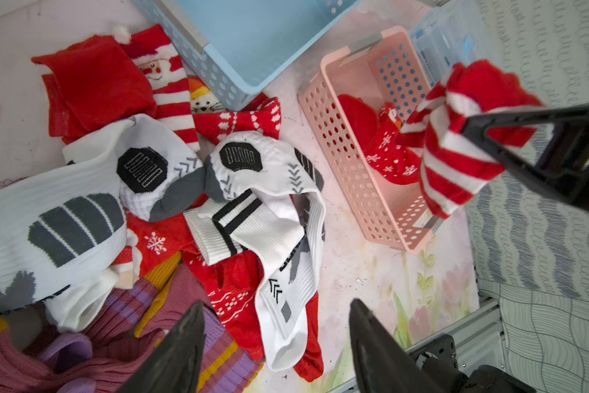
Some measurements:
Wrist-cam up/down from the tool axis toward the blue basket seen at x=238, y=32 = up
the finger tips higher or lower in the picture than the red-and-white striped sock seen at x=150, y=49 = lower
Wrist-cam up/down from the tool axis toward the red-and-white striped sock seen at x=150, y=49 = up
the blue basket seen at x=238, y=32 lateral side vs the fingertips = left
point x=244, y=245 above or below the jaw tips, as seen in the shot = above
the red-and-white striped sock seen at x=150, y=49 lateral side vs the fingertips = left
